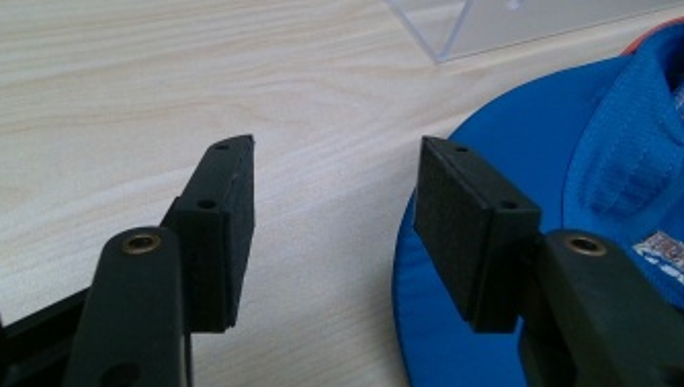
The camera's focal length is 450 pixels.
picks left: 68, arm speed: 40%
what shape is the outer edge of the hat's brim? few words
Curved, rounded arc
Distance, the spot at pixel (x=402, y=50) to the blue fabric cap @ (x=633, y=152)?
About 10.6 centimeters.
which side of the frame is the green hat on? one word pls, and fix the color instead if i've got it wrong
Blue
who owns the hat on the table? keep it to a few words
Can't tell from the photo
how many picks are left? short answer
68 picks left
